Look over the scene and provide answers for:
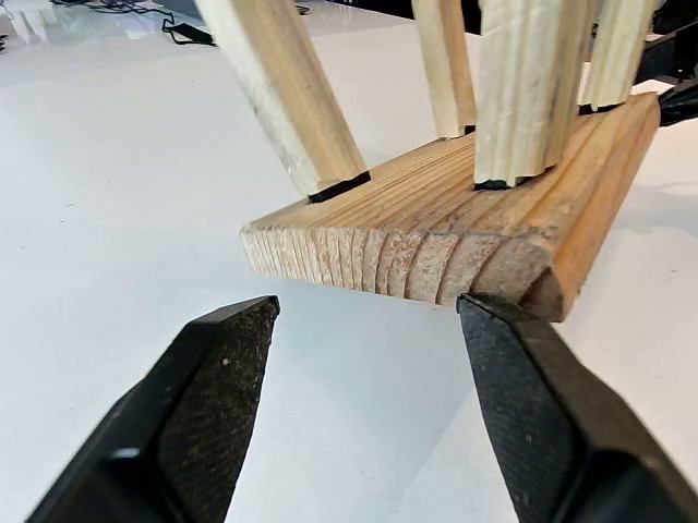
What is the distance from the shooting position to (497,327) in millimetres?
74

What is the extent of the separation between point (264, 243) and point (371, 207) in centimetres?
4.6

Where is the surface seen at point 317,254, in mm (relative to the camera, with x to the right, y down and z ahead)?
(-15, -10, 123)

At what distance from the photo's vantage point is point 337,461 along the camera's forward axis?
13.7 cm

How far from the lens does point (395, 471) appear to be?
13.7cm

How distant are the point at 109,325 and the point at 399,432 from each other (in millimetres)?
160

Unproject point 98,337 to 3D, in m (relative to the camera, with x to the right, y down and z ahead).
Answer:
(-0.134, 0.028, 0.171)

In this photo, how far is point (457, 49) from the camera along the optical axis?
0.665ft

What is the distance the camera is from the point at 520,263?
8.4 cm

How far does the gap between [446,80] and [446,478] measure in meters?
0.223

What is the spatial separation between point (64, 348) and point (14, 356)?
2.3 cm

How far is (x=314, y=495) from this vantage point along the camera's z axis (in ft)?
0.422

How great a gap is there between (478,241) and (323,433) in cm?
10.7

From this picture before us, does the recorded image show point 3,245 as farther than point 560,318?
Yes

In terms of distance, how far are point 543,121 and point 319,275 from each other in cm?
9.0

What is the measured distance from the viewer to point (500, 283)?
0.087 m

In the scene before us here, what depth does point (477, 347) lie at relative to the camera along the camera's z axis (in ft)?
0.276

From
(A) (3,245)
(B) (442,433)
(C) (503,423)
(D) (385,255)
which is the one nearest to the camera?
(C) (503,423)

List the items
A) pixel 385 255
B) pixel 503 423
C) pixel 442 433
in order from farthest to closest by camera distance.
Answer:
1. pixel 442 433
2. pixel 385 255
3. pixel 503 423

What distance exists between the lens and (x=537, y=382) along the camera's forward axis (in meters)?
0.059

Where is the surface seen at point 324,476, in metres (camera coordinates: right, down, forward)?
(-0.013, 0.078, 0.133)

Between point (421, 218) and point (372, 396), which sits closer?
point (421, 218)

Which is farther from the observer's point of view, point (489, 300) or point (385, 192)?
point (385, 192)
